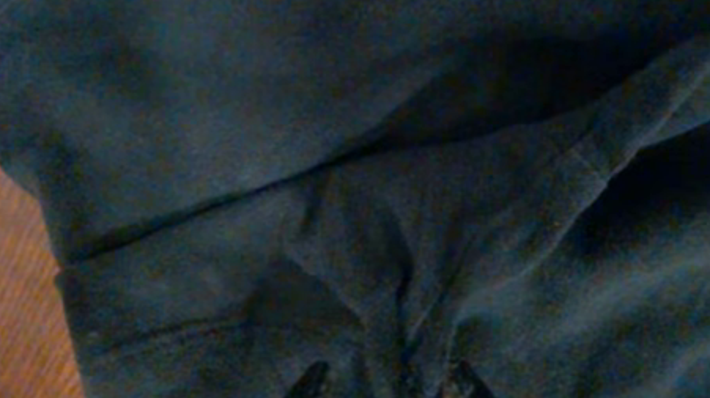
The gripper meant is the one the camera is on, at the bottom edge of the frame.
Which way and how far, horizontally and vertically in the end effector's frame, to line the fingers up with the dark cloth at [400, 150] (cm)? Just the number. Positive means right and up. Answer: 0.2, 3.1
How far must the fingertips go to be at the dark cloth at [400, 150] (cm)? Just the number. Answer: 5.3
